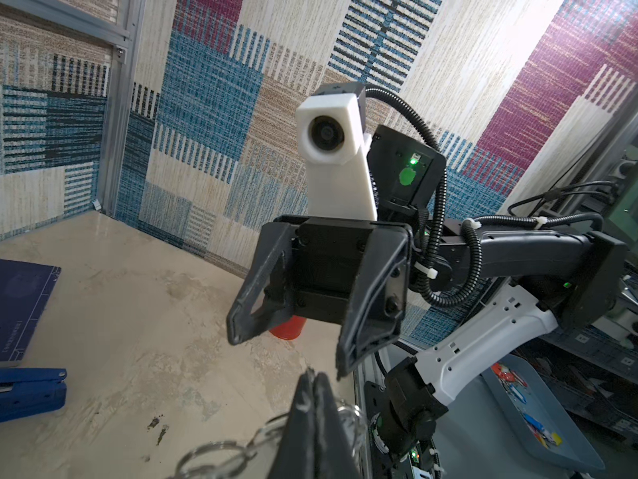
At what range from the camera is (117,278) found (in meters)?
0.517

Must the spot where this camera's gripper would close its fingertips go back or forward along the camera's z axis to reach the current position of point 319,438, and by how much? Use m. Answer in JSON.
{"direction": "back", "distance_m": 0.028}

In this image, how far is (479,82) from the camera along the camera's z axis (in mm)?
549

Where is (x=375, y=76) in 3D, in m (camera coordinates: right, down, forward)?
(0.118, -0.320, 0.556)

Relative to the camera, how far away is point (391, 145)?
22.8cm

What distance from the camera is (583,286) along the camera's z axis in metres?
0.337

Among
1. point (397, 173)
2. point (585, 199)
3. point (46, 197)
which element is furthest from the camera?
point (46, 197)

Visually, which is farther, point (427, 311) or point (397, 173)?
point (427, 311)

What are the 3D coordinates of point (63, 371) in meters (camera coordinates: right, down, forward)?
(-0.321, 0.155, 0.332)

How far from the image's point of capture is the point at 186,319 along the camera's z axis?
0.512 metres

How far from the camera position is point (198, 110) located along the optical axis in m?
0.610

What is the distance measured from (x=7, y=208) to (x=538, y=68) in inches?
41.55

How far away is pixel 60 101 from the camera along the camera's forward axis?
49.9 centimetres

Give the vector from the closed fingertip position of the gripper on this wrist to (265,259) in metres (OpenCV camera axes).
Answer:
(-0.028, -0.037, 0.060)

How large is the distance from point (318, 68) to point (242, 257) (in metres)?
0.477

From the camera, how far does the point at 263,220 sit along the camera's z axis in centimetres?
69.9

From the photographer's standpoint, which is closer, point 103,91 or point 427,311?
point 103,91

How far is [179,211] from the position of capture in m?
0.708

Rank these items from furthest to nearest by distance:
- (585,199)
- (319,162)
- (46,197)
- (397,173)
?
(46,197) > (585,199) > (397,173) > (319,162)

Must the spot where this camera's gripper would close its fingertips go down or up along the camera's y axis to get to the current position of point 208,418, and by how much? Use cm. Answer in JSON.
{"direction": "down", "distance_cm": 19.3}

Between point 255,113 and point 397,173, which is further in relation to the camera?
point 255,113

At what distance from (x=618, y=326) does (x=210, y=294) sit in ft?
2.926

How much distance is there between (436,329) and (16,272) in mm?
925

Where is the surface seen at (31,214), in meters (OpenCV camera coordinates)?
(-0.589, -0.047, 0.530)

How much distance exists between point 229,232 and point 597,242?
69.7 cm

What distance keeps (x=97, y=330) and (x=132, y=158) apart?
42.6 centimetres

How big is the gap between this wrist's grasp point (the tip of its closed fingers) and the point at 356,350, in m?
0.037
